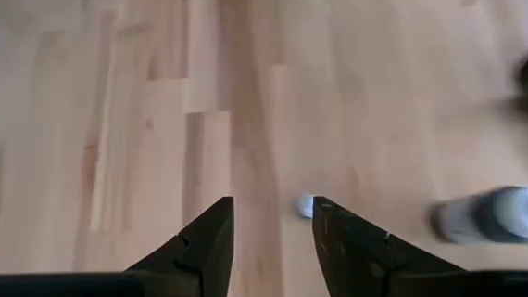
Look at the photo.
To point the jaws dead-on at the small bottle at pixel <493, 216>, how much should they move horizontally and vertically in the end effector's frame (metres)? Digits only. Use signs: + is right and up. (0.136, -0.039)
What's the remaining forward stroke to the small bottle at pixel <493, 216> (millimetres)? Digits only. 57
